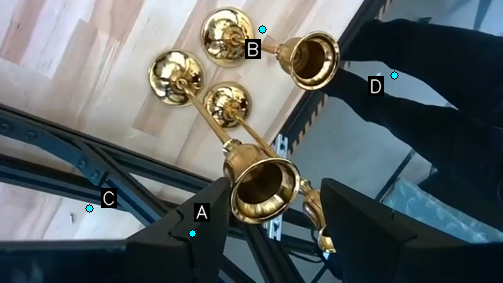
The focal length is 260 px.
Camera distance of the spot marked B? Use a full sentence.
Along the camera's viewing axis, the spot marked B is 0.317 m out.
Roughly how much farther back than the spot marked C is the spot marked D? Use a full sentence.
The depth gap between the spot marked C and the farther spot marked D is 1.224 m.
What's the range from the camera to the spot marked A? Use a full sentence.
From where the picture was taken, the spot marked A is about 0.061 m away.
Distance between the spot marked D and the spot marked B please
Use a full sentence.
The segment joining the spot marked D and the spot marked B has a length of 1.529 m.
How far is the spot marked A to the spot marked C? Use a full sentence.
The spot marked A and the spot marked C sit about 0.342 m from each other.
